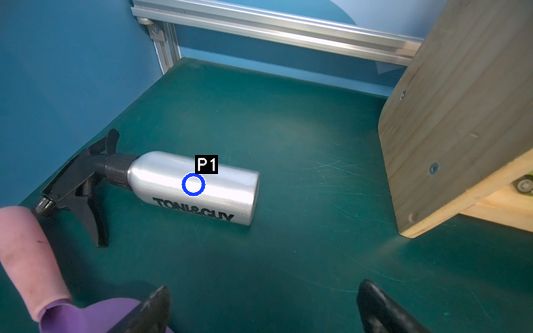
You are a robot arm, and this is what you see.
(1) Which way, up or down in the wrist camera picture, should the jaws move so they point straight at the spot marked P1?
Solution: up
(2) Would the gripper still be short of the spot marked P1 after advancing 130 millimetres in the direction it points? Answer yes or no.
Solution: no
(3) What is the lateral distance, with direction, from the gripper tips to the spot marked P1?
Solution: 55 millimetres to the left
